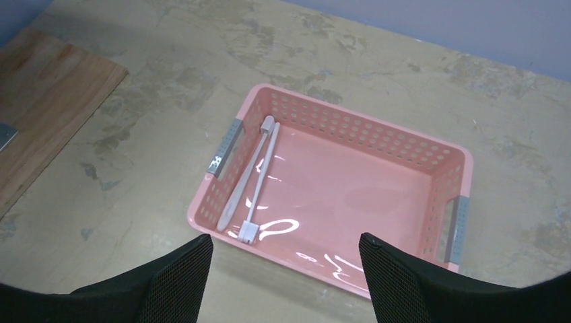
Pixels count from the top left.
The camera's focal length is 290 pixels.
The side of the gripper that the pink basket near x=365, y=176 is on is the right.
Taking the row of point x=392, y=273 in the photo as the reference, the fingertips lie above it.
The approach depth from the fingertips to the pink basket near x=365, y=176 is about 224 millimeters.
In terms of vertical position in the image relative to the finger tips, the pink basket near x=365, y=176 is further up.
